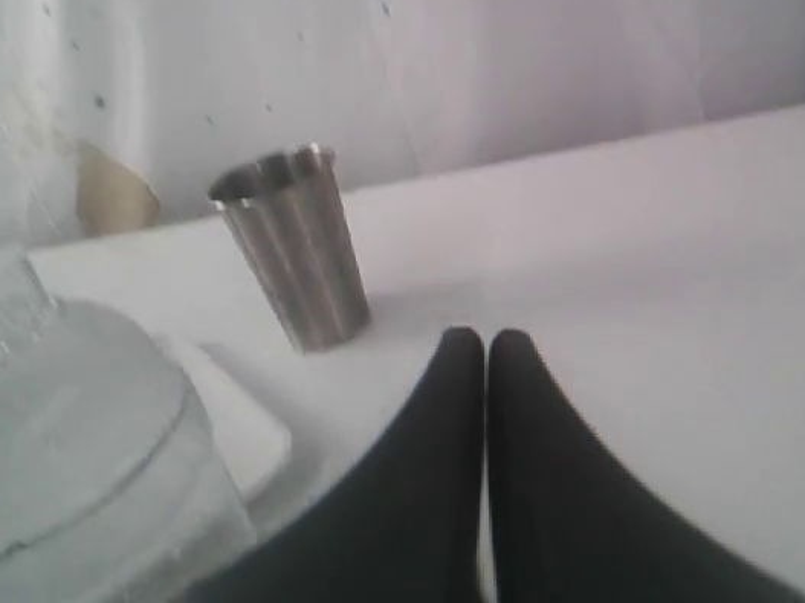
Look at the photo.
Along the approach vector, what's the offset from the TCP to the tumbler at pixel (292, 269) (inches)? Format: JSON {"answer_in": 14.9}
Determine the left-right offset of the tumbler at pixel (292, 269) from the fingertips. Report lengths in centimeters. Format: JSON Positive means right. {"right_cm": -12.5}
